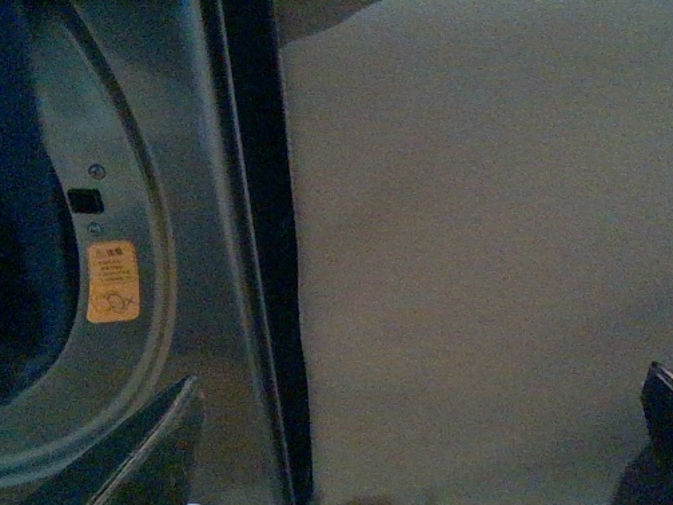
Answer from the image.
**Tell me the distance between the camera and the machine at x=195, y=202. (Unit: inches) Just the number.**
11.1

**Next: point x=43, y=322 or point x=381, y=454, which is closer to the camera?**
point x=43, y=322

**Which has the larger depth value, point x=426, y=352 or point x=657, y=169?**
point x=426, y=352

**Measure how far point x=658, y=122 and point x=381, y=454 are from each other. (Unit: inches) Just the number.**
11.2

**For point x=322, y=247 and point x=569, y=56, which is farther from the camera?**
point x=322, y=247

**How far does the camera sit from point x=658, y=122 (inches)? Just the number.**
9.7

**Measure the straight-line distance from point x=657, y=169 to the machine at x=195, y=202. (Unit: inches) Just the number.**
9.3

